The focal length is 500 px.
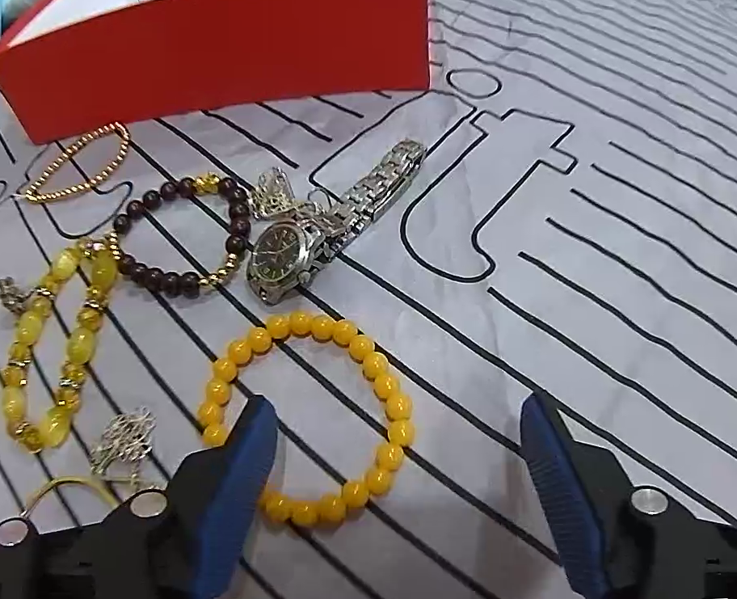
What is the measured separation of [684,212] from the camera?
164mm

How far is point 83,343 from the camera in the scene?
0.516 ft

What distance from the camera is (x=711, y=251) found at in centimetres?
15.4

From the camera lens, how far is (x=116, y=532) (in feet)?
0.223

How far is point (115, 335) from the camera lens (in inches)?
6.50

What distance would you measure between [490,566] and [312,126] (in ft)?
0.590

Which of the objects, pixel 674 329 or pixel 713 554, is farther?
pixel 674 329

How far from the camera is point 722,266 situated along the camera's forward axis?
15.0cm

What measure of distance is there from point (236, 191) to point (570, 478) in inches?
6.10

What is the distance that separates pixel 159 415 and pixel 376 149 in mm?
129

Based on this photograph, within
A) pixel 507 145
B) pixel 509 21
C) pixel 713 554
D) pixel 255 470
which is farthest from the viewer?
pixel 509 21

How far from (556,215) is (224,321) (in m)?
0.122

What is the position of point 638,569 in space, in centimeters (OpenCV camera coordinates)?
(4.1, 4.2, 6.1)

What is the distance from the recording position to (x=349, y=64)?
7.98 inches

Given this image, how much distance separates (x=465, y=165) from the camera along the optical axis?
187 mm

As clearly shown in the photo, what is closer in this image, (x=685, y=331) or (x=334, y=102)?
(x=685, y=331)

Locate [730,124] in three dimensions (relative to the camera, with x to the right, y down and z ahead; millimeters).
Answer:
(177, -85, 188)
